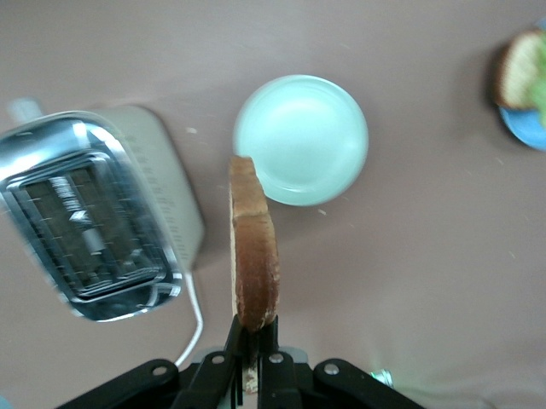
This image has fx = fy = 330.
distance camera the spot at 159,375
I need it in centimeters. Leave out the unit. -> 10.6
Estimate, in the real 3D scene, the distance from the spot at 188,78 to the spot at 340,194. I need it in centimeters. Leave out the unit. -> 30.4
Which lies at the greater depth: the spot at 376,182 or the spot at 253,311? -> spot at 376,182
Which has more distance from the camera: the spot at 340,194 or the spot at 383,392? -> spot at 340,194
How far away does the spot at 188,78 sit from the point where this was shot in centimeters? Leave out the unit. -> 49.5
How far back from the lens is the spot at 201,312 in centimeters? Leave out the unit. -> 62.6
